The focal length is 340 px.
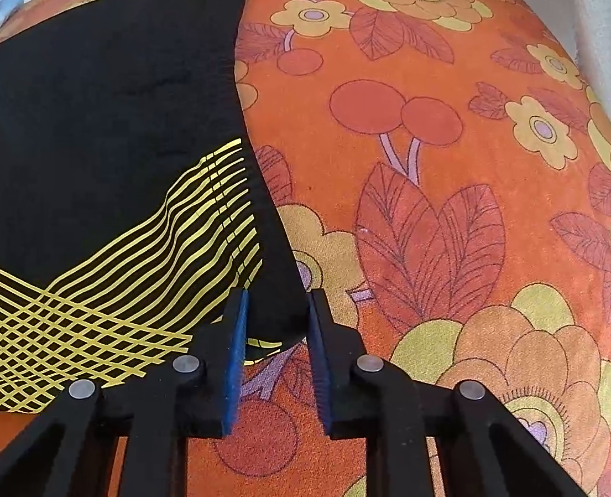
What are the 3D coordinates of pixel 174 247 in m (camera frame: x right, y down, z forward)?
(-0.059, 0.000, 0.147)

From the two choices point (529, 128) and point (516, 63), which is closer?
point (529, 128)

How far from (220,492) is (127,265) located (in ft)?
0.37

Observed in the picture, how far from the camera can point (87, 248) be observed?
0.15 meters

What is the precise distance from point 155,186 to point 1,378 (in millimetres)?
142

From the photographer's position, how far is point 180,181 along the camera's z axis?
15.9cm

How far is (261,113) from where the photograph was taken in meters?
0.19

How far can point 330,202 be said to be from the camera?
167mm

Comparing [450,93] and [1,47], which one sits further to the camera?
[1,47]

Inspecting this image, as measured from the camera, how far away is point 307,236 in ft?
0.53

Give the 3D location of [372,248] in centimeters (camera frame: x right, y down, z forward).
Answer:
(3.1, 0.0, 15.8)

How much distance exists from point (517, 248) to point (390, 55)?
0.16 m

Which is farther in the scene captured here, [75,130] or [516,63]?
[516,63]

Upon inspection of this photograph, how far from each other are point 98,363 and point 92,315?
24 mm

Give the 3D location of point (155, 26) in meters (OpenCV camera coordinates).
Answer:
(-0.120, -0.179, 0.215)

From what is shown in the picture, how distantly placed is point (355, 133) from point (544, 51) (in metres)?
0.26

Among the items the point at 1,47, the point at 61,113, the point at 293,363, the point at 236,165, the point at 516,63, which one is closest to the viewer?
the point at 293,363

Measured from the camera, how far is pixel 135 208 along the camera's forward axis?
0.16 m

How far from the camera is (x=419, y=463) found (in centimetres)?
5.0

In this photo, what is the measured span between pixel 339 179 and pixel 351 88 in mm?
72

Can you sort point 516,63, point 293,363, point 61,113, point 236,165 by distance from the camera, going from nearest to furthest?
point 293,363 < point 236,165 < point 61,113 < point 516,63

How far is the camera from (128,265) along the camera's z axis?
0.480 ft

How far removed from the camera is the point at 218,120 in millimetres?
168
